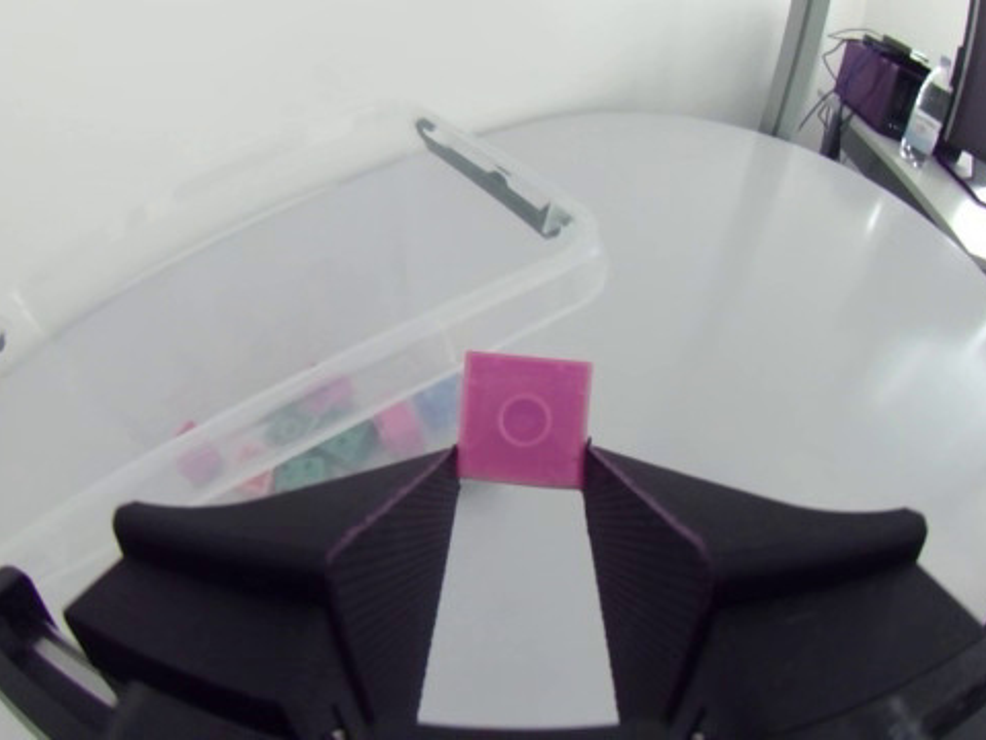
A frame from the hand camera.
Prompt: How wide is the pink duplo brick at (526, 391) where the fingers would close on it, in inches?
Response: 1.1 in

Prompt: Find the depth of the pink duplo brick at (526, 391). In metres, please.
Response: 0.103 m

